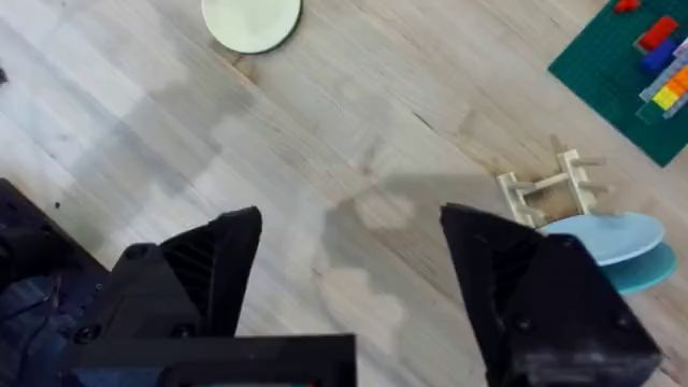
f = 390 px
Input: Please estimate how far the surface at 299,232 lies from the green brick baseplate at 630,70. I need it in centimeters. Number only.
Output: 39.8
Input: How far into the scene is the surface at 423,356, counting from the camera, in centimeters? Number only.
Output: 44.3
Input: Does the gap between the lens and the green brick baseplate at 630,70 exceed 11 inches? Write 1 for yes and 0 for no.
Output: 1
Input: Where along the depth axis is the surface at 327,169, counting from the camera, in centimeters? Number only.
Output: 45.0
